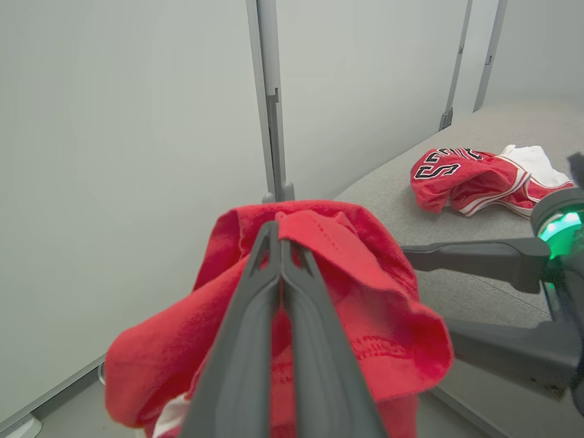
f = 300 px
- the spot at (424, 408) distance from lens: 57.0 centimetres
- depth of the spot at (264, 189): 79.5 centimetres
- depth of the spot at (403, 340): 9.5 centimetres
- the spot at (146, 86) distance from lens: 49.4 centimetres
- depth at the spot at (257, 171): 75.1 centimetres
- farther object (the spot at (553, 231) | the spot at (64, 420)): the spot at (64, 420)
- spatial distance the spot at (264, 189) to the spot at (403, 340): 71.9 centimetres
- the spot at (424, 408) / the spot at (146, 86) distance: 77.9 centimetres
